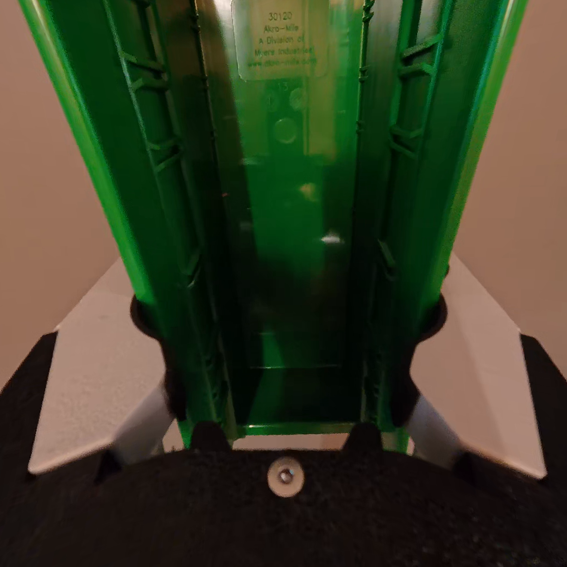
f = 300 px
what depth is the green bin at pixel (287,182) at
15.2 cm.
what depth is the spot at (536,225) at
22.3 cm.
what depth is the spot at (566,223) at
22.2 cm.
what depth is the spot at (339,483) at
5.1 cm.
